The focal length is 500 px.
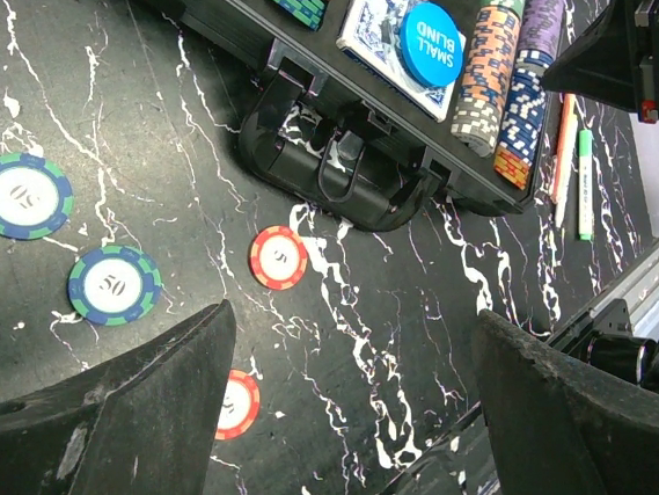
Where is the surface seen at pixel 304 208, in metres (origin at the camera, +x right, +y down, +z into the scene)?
(-0.016, -0.026, 0.331)

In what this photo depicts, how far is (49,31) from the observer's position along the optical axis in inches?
9.83

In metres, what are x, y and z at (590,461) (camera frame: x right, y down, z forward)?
(0.039, 0.032, 0.071)

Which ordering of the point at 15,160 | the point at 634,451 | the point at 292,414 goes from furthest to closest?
the point at 292,414, the point at 15,160, the point at 634,451

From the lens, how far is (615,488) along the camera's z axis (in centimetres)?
6.4

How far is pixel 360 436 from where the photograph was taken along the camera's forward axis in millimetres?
351

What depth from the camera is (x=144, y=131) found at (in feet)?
0.898

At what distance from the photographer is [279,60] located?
10.56 inches

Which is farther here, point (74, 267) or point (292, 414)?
point (292, 414)

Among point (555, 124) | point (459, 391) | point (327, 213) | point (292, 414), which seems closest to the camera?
point (292, 414)

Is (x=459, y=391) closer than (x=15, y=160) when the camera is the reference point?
No

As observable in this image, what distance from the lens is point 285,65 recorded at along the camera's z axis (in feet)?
0.895

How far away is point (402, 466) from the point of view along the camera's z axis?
372mm

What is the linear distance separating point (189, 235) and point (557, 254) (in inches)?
15.41

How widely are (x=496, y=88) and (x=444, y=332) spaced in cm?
19.2

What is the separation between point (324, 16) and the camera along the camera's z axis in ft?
0.929

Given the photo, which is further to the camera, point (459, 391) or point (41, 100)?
point (459, 391)

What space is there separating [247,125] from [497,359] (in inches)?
8.25

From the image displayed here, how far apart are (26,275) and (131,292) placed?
0.047 m

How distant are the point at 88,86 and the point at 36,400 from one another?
8.68 inches

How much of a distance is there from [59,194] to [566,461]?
0.804 ft

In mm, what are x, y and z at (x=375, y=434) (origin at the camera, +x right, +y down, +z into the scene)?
(34, 135, 358)

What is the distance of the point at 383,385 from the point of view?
0.364 meters
